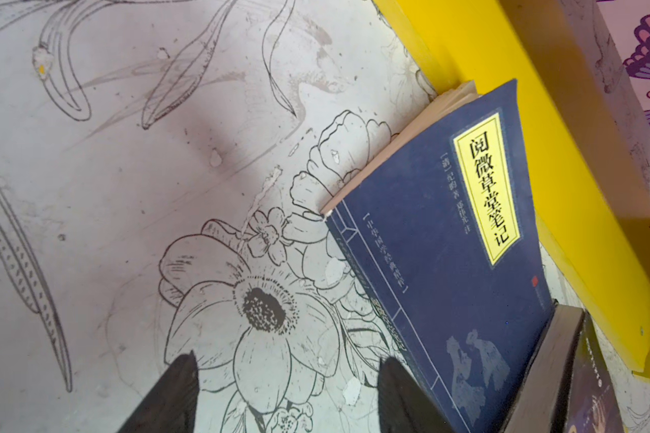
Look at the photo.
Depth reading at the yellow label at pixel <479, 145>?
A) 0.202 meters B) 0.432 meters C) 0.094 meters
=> A
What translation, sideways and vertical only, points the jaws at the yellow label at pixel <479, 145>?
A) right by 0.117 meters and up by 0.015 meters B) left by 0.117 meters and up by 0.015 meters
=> A
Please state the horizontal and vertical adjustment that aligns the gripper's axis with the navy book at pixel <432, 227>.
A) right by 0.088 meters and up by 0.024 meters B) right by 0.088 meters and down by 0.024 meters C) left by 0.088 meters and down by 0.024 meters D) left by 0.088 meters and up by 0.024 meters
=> B
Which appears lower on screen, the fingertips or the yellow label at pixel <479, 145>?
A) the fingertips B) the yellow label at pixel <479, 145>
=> A
